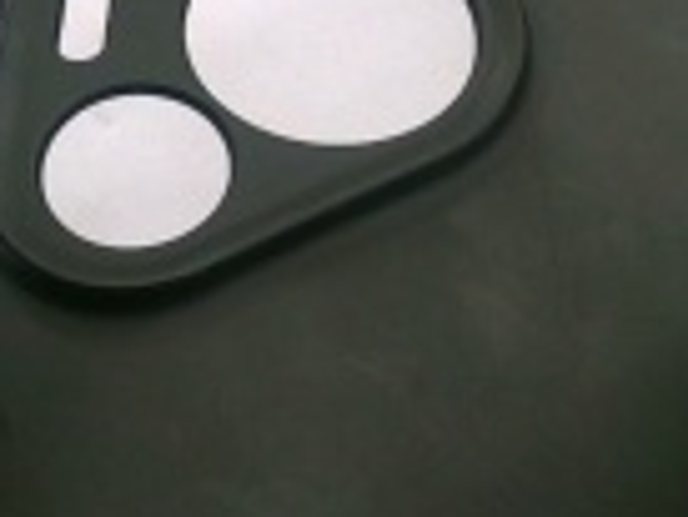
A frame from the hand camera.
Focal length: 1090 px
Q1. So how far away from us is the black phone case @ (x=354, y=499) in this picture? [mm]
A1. Roughly 82 mm.

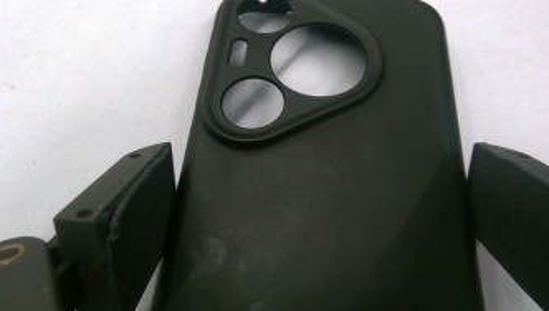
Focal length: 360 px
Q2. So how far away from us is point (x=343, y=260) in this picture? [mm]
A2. Roughly 79 mm.

